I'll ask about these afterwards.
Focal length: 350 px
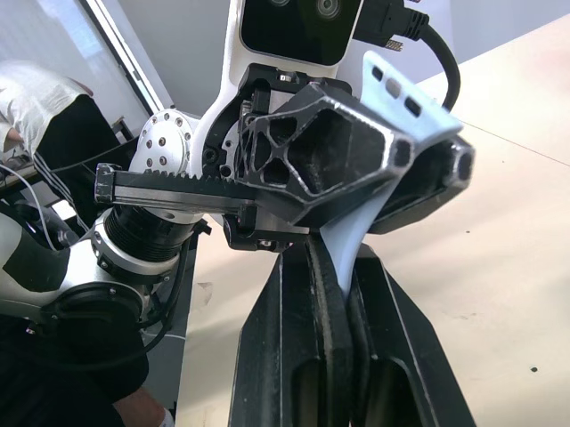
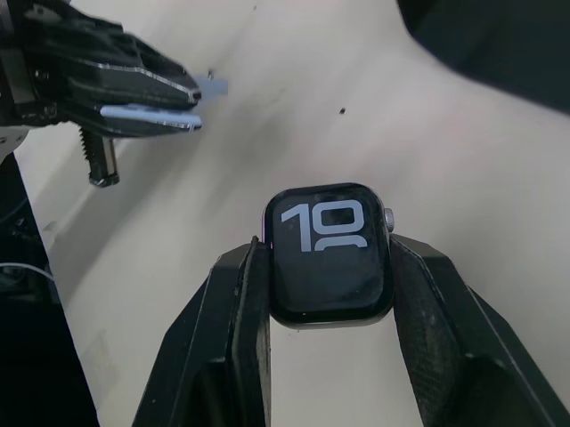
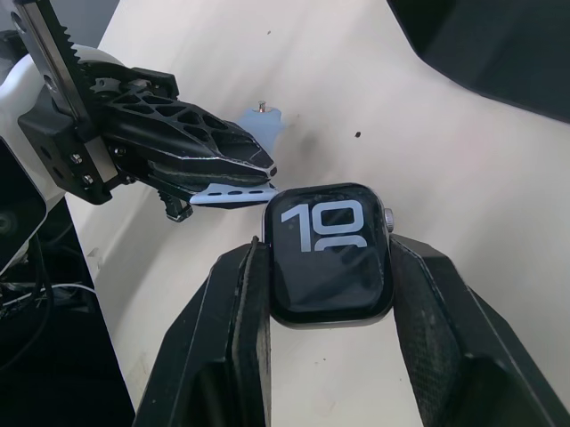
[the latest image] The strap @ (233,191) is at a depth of 12.5 centimetres.
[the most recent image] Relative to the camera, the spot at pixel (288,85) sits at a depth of 22.2 centimetres.
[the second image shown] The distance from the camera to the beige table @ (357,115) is 17.2 centimetres.
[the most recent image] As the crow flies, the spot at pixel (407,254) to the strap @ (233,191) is 6.5 centimetres.
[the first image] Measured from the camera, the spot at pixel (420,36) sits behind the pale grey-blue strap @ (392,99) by 7.3 centimetres.
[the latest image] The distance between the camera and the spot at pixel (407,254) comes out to 8.2 centimetres.
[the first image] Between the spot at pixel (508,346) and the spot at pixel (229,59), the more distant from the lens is the spot at pixel (508,346).
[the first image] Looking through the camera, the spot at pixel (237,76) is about 13.1 centimetres away.
